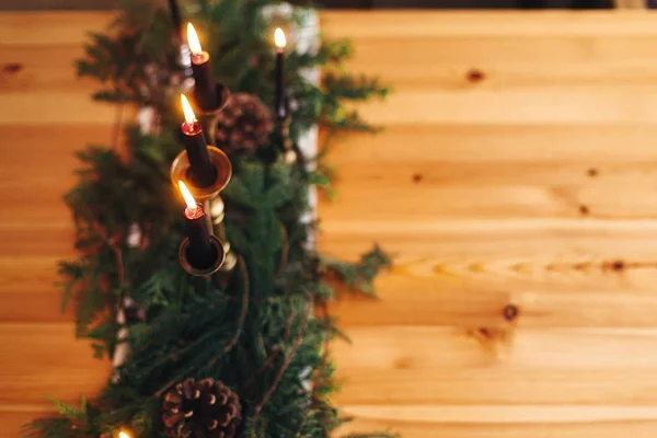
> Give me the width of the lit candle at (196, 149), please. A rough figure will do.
About 2 centimetres.
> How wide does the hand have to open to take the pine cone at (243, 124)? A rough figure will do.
About 8 centimetres.
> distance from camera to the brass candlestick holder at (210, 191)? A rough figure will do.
About 88 centimetres.
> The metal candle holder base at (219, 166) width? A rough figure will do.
About 7 centimetres.
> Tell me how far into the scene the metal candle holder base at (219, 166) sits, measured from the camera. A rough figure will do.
About 90 centimetres.
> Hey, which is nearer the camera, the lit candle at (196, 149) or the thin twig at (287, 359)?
The lit candle.
